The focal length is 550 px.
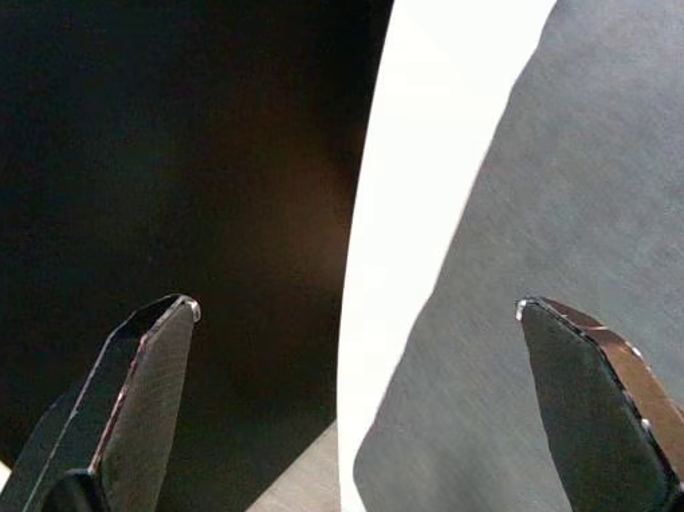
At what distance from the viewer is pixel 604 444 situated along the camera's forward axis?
0.271ft

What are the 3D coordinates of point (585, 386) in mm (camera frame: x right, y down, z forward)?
(39, 21, 89)

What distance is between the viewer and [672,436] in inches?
2.89

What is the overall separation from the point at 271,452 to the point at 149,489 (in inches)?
31.95

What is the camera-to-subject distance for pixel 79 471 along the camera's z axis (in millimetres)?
65

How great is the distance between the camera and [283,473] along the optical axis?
34.77 inches

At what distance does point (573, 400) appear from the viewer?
0.09 metres

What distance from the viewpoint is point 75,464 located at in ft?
0.22

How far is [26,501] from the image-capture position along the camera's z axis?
6.4cm

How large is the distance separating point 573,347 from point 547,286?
186 mm

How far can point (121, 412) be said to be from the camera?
0.07 m

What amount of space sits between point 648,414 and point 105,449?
72 mm

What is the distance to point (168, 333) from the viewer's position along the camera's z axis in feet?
0.32

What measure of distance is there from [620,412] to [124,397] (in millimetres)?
70

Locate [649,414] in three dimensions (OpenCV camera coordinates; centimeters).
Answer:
(4.2, 2.2, 7.7)

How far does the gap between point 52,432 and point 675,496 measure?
79mm

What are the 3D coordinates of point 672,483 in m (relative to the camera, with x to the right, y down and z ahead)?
(0.040, 0.028, 0.068)
